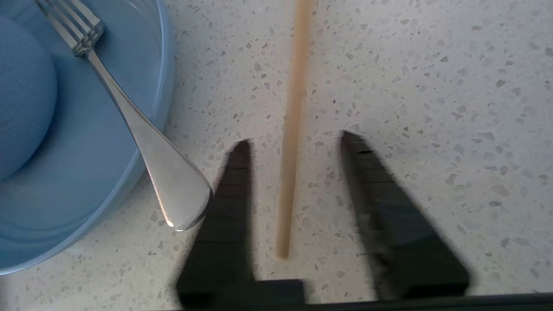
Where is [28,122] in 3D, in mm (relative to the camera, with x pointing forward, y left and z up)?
(163, 144, 22)

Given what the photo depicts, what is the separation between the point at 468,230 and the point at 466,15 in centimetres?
9.1

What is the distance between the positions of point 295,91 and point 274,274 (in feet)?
0.290

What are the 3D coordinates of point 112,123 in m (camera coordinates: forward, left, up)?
(0.170, 0.099, 0.022)

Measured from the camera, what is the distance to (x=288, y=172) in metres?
0.135

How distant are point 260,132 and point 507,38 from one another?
11.2cm

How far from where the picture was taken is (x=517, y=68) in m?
0.110

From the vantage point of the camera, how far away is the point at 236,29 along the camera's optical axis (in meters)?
0.160

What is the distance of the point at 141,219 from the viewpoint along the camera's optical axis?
0.159 metres

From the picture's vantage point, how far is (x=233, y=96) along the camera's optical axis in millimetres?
153

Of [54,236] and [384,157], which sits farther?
[54,236]

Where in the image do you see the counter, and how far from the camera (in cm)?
(432, 87), 11.9 cm

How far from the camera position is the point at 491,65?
11.3cm

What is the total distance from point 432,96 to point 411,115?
0.011 metres

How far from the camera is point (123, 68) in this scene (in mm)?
175

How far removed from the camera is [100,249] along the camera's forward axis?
165mm

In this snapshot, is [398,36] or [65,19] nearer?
[398,36]
